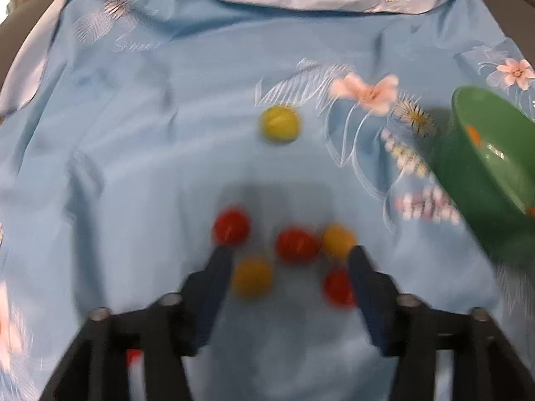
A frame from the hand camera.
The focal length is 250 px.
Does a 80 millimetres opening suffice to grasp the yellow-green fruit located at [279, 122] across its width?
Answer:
Yes
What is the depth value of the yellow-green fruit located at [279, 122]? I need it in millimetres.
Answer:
220 millimetres, roughly.
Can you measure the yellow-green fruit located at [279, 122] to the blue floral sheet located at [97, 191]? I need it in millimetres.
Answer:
Estimated: 180 millimetres.
